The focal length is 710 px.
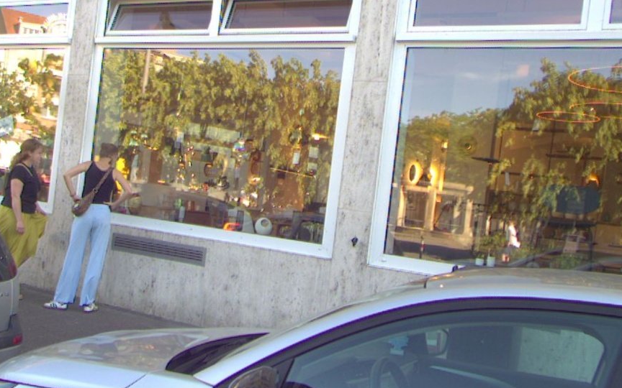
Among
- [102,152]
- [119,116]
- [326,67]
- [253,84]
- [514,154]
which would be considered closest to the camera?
[102,152]

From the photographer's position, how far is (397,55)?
653cm

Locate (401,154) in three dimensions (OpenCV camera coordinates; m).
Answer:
(0.82, -0.35, 6.73)

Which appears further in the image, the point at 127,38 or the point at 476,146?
the point at 476,146

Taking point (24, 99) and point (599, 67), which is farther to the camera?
point (24, 99)

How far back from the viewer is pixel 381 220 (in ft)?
21.4

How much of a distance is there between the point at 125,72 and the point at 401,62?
3631 mm

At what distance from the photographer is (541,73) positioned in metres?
9.81

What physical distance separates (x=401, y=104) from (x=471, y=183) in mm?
5432

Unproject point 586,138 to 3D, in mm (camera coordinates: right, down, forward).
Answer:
(5810, -1130, 15797)

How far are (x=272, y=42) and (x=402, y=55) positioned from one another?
4.35 feet

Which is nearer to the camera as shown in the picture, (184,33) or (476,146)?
(184,33)

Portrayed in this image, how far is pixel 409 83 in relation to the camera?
6805 mm

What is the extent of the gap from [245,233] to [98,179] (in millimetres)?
1646

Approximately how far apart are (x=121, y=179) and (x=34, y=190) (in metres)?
1.08

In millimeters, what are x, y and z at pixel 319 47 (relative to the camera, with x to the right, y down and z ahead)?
(66, -1350, 6867)

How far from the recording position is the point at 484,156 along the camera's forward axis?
11533mm

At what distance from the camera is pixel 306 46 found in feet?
22.7

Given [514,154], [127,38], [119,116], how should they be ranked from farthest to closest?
[514,154] > [119,116] > [127,38]

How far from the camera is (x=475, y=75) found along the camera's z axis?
1170 cm

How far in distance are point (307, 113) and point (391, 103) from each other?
21.7 ft

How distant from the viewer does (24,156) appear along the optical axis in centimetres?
752

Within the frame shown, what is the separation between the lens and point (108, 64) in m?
8.25
